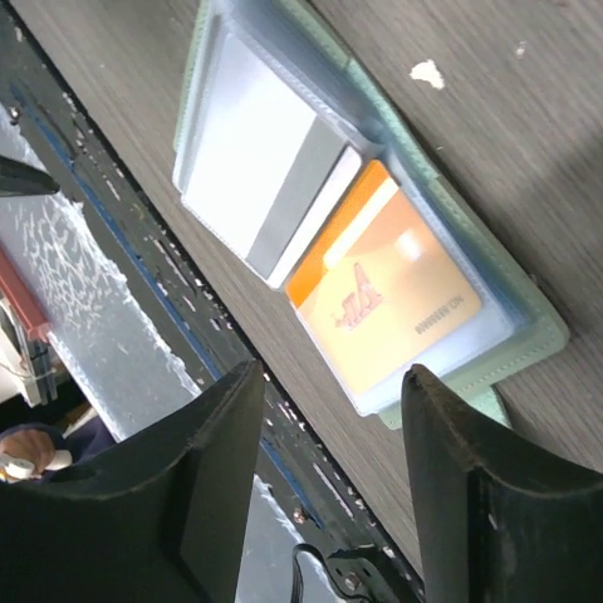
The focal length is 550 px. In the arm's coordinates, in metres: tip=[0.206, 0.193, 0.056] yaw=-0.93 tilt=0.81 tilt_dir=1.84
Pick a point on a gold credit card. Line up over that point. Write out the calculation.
Gold credit card: pixel (381, 294)
Where the gripper would land: (413, 316)
Error right in the picture ~ -0.013 m
Error up in the picture ~ 0.002 m
Picture right, in the arm's axes = (cos(yaw), sin(yaw)) = (cos(-0.93), sin(-0.93)) = (0.598, -0.802)
Picture up, in the arm's axes = (-sin(yaw), cos(yaw)) = (0.802, 0.598)
Move = error right * picture right + error up * picture up = -0.013 * (0.598, -0.802) + 0.002 * (0.802, 0.598) = (-0.006, 0.012) m
Goal = tip + move = (0.206, 0.193) + (-0.006, 0.012) = (0.200, 0.205) m
Length of the move = sqrt((-0.006)**2 + 0.012**2) = 0.013 m
Lined up already (within 0.02 m)? 0.013 < 0.02, so yes
